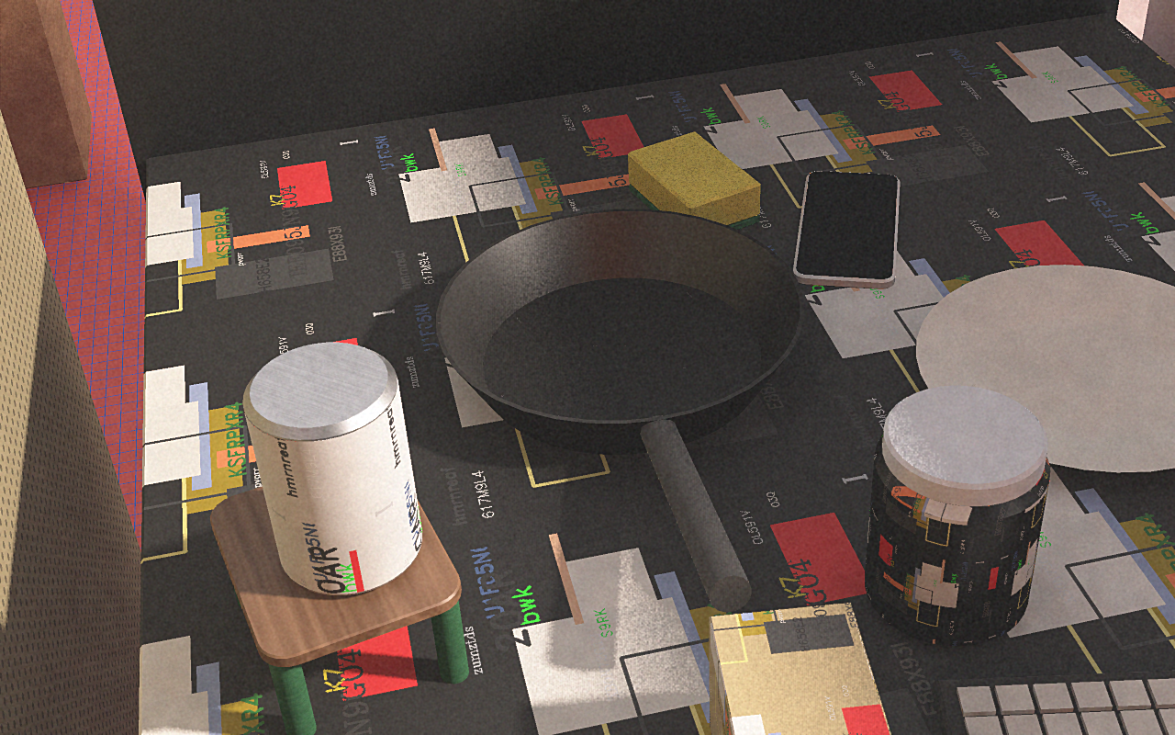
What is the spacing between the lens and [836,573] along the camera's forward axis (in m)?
0.861

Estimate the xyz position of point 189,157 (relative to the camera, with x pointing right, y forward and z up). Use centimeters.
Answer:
(-33.2, 128.0, 17.5)

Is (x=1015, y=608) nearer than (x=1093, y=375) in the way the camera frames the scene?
Yes

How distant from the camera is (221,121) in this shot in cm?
128.3

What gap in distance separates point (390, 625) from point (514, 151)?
58.7 cm

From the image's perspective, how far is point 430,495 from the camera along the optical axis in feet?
3.052

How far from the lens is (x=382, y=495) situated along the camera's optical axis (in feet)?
2.434

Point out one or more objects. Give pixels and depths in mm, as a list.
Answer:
- jar [956,514]: 753 mm
- can [335,467]: 718 mm

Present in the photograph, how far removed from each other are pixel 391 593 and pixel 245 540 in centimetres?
9.2

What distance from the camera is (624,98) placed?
1.322 metres

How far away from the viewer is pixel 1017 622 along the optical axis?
2.675 feet

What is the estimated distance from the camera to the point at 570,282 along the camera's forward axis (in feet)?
3.588

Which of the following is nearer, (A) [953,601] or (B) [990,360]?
(A) [953,601]

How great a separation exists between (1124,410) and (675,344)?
11.36 inches

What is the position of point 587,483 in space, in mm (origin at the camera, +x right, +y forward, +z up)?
(0, 931, -71)

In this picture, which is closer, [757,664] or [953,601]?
[757,664]

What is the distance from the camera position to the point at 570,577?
0.869 metres

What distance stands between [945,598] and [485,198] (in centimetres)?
55.2
